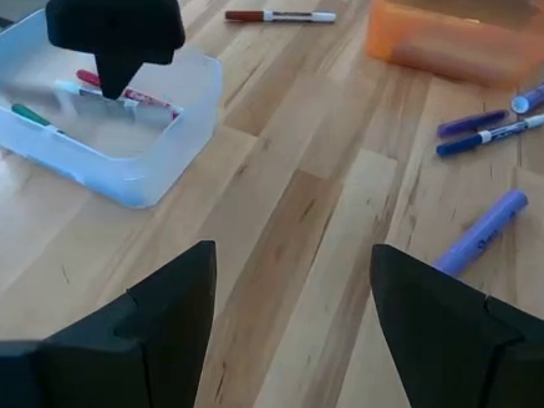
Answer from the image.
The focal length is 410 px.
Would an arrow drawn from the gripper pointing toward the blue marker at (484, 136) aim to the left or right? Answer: Right.
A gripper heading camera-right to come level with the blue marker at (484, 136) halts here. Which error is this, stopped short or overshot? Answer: Stopped short.
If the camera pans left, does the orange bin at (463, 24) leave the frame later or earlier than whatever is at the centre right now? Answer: Earlier.
